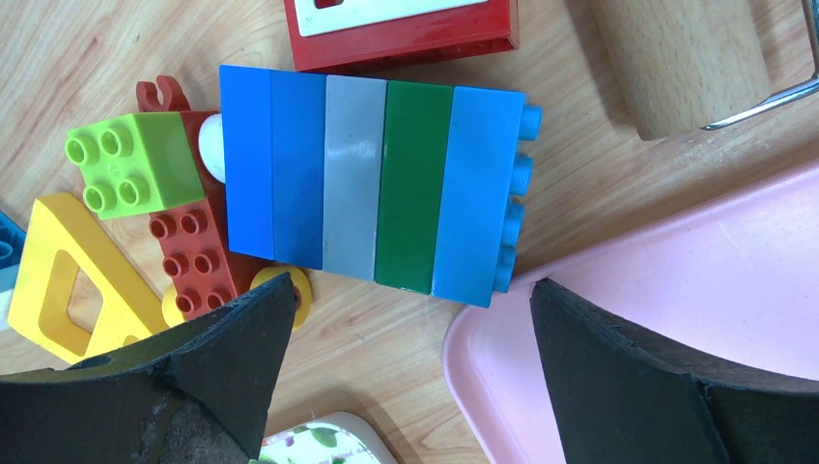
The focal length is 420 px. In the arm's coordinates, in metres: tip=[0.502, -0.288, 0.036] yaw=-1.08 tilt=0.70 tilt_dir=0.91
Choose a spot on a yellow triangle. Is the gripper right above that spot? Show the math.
Yellow triangle: at (70, 246)
Spot straight below the gripper: (413, 284)
Gap right in the image ≈ -0.178 m
Gap up in the image ≈ -0.005 m (measured parallel to the ground, though from here the point appears above the landing spot)
Image right, in the arm's axes = (cos(yaw), sin(yaw)) = (cos(-1.08), sin(-1.08)) = (0.471, -0.882)
Image up, in the arm's axes = (-sin(yaw), cos(yaw)) = (0.882, 0.471)
Move = gap right * image right + gap up * image up = -0.178 * (0.471, -0.882) + (-0.005) * (0.882, 0.471) = (-0.088, 0.155) m
Target = tip + move = (0.502, -0.288) + (-0.088, 0.155) = (0.414, -0.133) m
Distance to move = sqrt((-0.088)^2 + 0.155^2) = 0.178 m
Lined up (within 0.02 m)? 0.178 >= 0.02, so no
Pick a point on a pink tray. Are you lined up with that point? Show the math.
Pink tray: at (709, 275)
Spot straight below the gripper: (413, 284)
Gap right in the image ≈ 0.096 m
Gap up in the image ≈ 0.009 m
Image right, in the arm's axes = (cos(yaw), sin(yaw)) = (cos(-1.08), sin(-1.08)) = (0.471, -0.882)
Image up, in the arm's axes = (-sin(yaw), cos(yaw)) = (0.882, 0.471)
Move = gap right * image right + gap up * image up = 0.096 * (0.471, -0.882) + 0.009 * (0.882, 0.471) = (0.053, -0.080) m
Target = tip + move = (0.502, -0.288) + (0.053, -0.080) = (0.555, -0.368) m
Distance to move = sqrt(0.053^2 + (-0.080)^2) = 0.096 m
Lined up (within 0.02 m)? 0.096 >= 0.02, so no
